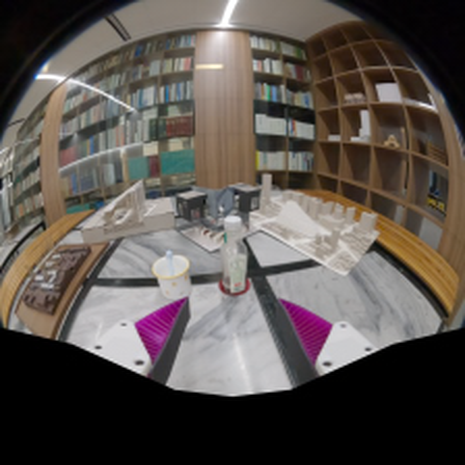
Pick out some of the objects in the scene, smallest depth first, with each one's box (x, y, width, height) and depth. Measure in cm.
clear plastic bottle: [222, 216, 25, 79]; 41.8 cm
white paper cup: [152, 255, 39, 46]; 42.7 cm
white architectural model: [251, 191, 127, 83]; 63.5 cm
black box: [176, 191, 32, 31]; 70.8 cm
black box: [235, 187, 27, 27]; 71.2 cm
white architectural model: [81, 181, 93, 62]; 80.4 cm
book: [102, 164, 14, 23]; 192.0 cm
book: [127, 156, 22, 25]; 199.2 cm
book: [147, 156, 13, 23]; 200.7 cm
book: [162, 149, 33, 27]; 206.5 cm
wooden bookshelf: [251, 31, 85, 158]; 227.9 cm

